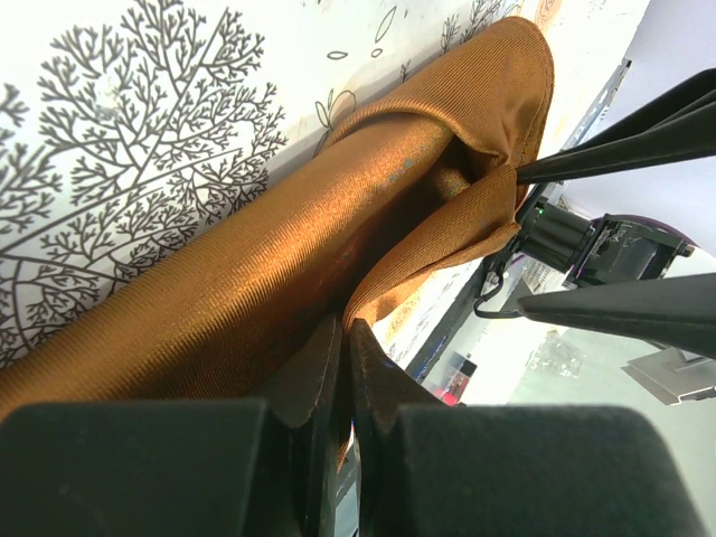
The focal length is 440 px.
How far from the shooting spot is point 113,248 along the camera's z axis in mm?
71

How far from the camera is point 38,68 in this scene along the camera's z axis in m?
0.051

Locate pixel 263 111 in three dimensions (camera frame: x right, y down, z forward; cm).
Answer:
(-1.6, -3.1, 8.4)

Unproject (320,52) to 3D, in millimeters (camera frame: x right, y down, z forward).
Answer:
(-6, -45, 88)

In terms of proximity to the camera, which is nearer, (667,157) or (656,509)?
(656,509)

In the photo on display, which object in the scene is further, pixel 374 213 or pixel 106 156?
pixel 374 213

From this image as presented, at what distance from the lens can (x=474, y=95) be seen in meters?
0.120

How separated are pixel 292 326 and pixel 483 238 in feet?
0.253

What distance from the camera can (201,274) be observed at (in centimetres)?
7.8

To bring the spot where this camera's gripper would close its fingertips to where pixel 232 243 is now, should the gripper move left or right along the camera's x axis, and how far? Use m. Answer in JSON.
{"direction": "left", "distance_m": 0.021}

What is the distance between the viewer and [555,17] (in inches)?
8.29

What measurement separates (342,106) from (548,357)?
2.917m

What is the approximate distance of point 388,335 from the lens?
0.817ft

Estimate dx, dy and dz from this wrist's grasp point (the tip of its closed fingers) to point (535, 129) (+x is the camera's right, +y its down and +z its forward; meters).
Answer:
(0.069, -0.070, 0.010)

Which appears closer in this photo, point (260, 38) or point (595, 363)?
point (260, 38)

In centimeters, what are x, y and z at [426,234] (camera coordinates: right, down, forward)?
(2.5, -1.2, 14.0)

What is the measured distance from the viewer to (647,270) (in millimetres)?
402

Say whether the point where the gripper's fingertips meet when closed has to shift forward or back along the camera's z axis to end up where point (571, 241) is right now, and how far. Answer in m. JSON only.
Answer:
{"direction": "forward", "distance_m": 0.302}

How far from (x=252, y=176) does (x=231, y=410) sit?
0.065 m

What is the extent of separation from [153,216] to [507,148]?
0.110 m

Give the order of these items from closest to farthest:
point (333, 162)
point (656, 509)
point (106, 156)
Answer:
point (656, 509), point (106, 156), point (333, 162)

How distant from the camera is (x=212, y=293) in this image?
7.9 cm

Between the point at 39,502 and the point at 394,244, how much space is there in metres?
0.131

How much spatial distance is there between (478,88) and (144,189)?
3.68 inches

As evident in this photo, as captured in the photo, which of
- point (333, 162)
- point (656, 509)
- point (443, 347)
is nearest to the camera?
point (656, 509)

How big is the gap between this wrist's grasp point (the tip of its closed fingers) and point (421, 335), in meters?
0.195

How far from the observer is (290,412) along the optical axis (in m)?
0.071
